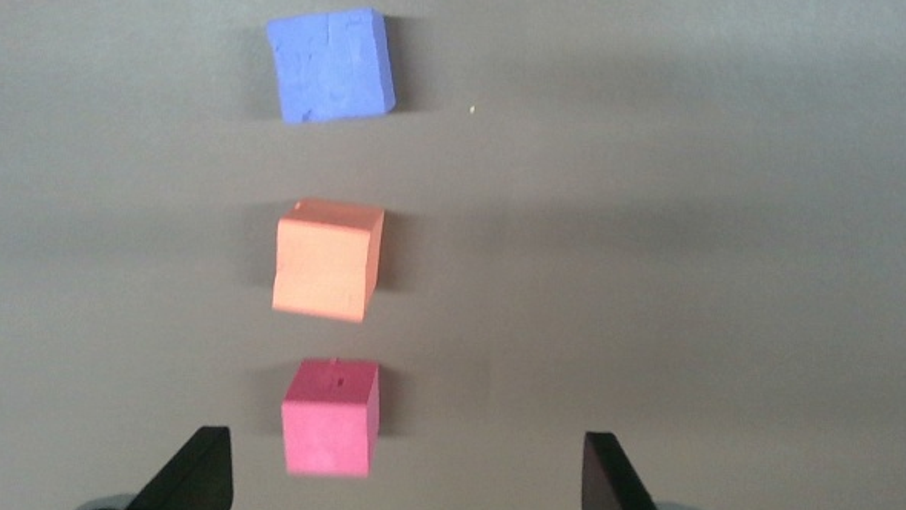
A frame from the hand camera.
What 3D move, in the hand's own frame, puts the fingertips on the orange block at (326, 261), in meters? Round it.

left 0.06 meters, up 0.03 meters, forward 0.21 meters

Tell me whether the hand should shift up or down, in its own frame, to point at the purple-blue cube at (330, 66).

up

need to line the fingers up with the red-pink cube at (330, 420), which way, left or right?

left

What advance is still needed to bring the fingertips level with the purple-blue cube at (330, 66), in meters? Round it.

~0.19 meters

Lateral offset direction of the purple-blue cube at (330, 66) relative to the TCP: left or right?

left

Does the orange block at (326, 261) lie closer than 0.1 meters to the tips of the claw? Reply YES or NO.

NO

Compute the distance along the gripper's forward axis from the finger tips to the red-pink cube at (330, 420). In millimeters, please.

~245 millimeters

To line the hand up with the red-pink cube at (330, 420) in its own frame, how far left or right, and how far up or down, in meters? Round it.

left 0.07 meters, down 0.09 meters

